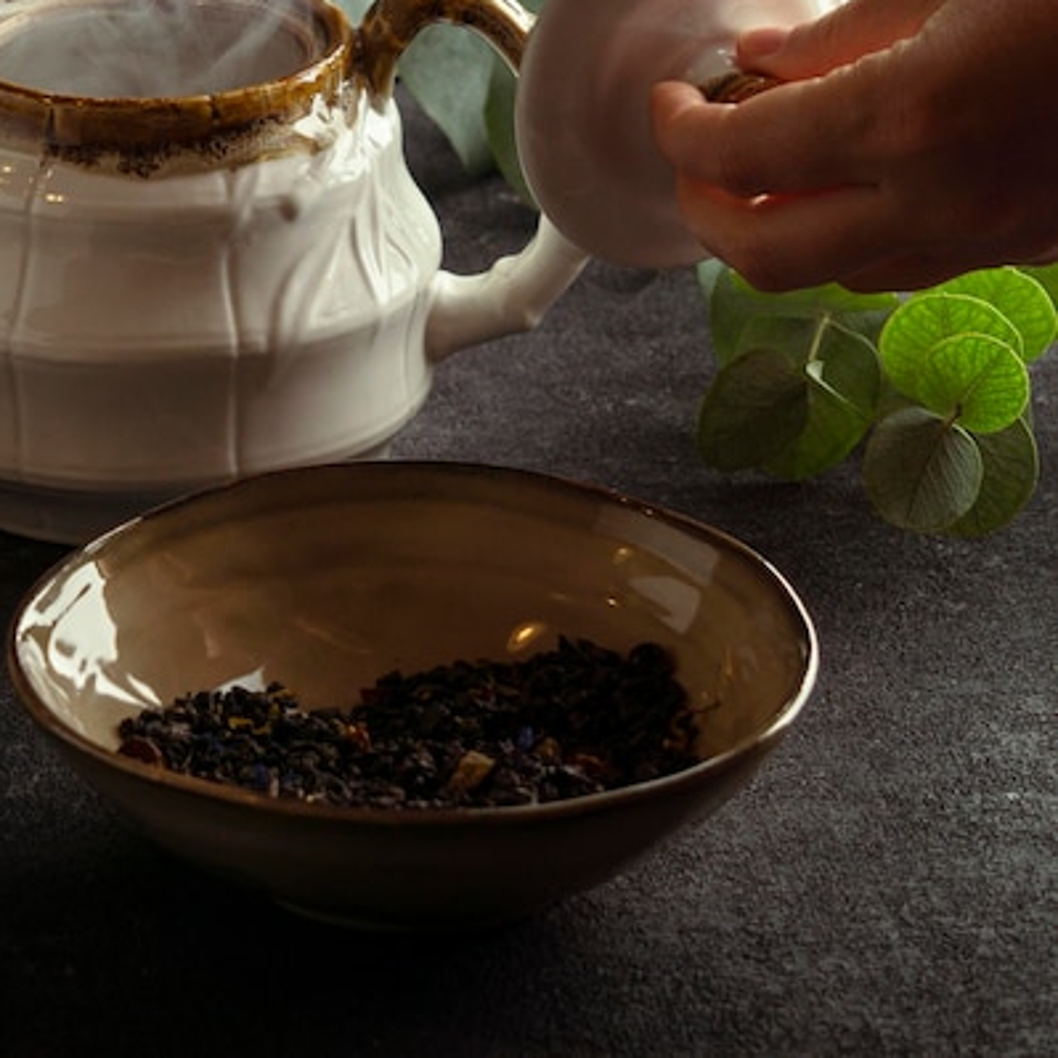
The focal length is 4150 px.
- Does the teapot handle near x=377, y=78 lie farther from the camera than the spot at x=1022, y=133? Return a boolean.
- True
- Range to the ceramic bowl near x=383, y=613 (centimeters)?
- 90.6 centimeters.
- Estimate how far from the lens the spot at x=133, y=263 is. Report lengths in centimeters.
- 94.8 centimeters.
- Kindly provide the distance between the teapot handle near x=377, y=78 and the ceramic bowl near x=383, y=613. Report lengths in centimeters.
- 14.7 centimeters.
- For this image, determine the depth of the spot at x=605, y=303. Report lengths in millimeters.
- 1130 millimeters.
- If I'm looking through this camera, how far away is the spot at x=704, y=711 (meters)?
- 0.862 meters.
